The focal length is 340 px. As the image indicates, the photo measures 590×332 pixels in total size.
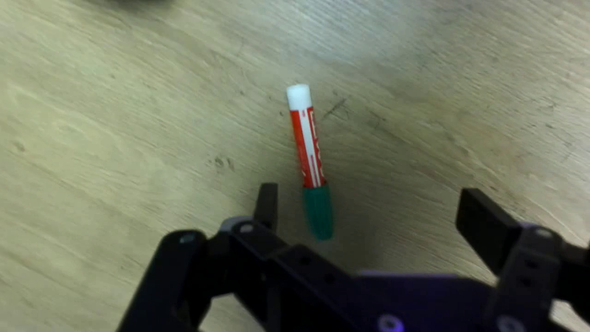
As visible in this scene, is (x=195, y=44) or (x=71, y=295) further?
(x=71, y=295)

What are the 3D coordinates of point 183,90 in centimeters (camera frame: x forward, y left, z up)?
(26.5, 9.0, 6.0)

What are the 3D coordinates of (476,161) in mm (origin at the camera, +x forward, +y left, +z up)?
(264, -139, 4)

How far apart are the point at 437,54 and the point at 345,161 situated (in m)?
0.104

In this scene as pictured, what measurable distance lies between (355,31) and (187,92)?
0.136m

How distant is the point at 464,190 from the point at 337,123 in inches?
5.15

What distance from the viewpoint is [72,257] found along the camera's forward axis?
1.019 feet

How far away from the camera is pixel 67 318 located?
1.072 feet

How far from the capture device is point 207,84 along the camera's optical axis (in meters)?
0.263

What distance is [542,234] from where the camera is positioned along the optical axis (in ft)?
0.372

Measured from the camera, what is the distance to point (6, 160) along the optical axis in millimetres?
294

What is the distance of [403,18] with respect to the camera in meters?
0.241

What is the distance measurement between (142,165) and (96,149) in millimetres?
41

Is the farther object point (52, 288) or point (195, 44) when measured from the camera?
point (52, 288)

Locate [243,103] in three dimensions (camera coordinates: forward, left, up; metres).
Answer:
(0.268, 0.044, 0.050)

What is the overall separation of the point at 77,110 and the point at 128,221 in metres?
0.101

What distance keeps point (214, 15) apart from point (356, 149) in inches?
5.82

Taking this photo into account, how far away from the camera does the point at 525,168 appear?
263 millimetres

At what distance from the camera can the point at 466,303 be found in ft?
0.281

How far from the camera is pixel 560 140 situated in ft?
0.836

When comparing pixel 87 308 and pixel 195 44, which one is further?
pixel 87 308
